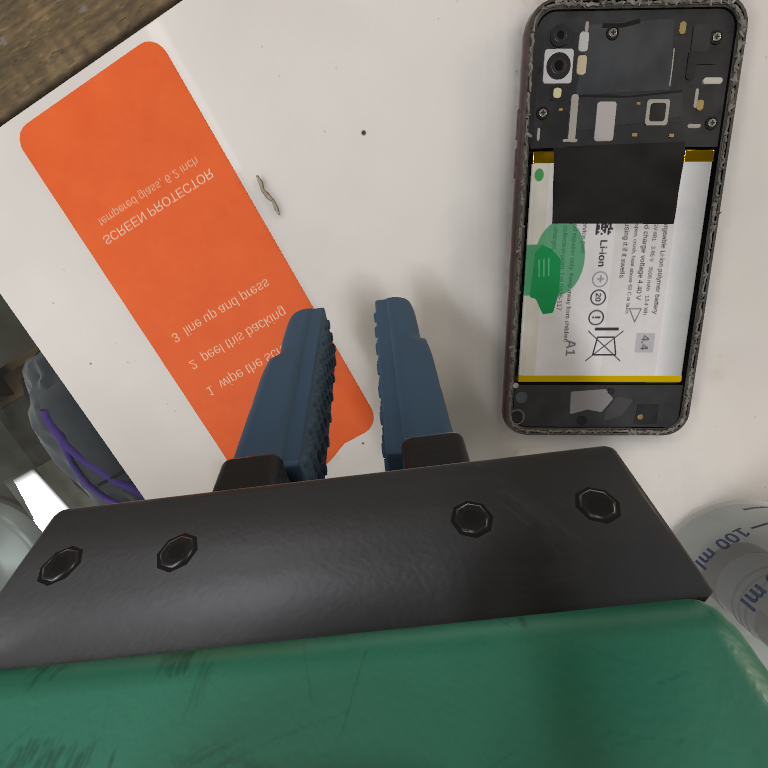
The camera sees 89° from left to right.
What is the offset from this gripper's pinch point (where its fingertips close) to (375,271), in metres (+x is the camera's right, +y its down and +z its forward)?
(0.006, -0.029, 0.038)

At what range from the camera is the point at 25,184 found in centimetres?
15.4

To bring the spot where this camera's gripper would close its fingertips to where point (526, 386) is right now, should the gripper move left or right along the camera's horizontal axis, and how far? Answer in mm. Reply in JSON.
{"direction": "right", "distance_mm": 67}

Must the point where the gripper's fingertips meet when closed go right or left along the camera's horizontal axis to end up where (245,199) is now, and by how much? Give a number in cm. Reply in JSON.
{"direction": "left", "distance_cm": 4.5}

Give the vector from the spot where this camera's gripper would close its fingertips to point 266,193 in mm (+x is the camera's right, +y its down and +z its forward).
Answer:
(-36, -57, 31)

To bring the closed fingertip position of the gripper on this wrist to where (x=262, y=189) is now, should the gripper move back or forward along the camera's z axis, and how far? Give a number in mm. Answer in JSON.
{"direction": "forward", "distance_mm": 31}

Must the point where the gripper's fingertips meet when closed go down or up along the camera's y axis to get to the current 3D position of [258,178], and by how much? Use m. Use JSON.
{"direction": "up", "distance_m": 0.062}

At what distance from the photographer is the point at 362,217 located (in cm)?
15.3

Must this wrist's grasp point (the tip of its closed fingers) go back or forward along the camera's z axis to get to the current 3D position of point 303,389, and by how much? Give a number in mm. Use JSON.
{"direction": "back", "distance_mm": 36}

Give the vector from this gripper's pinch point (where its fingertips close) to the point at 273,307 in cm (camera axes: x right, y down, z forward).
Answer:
(-3.6, -1.5, 4.0)

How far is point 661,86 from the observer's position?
5.42 inches

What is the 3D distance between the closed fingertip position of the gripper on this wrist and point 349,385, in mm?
50

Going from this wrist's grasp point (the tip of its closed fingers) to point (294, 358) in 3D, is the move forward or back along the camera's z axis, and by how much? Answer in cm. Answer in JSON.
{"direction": "back", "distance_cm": 2.8}

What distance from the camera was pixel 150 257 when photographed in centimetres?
15.7

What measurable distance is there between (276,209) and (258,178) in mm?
13

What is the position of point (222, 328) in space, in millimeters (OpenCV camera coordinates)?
(-67, -23, 162)

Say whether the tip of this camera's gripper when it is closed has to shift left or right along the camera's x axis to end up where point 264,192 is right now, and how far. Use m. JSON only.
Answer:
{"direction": "left", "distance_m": 0.037}

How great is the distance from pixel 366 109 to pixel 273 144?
0.037 m

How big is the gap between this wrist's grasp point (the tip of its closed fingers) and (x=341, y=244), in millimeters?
53
